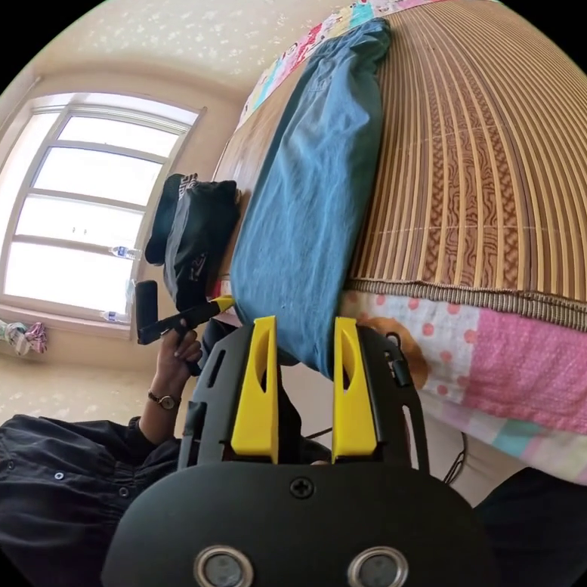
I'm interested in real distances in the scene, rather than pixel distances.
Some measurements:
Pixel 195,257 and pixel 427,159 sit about fifty-four centimetres from each other.
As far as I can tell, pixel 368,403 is seven centimetres from the camera.
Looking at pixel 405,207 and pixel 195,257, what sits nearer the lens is pixel 405,207.
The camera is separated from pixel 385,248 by nineteen centimetres.
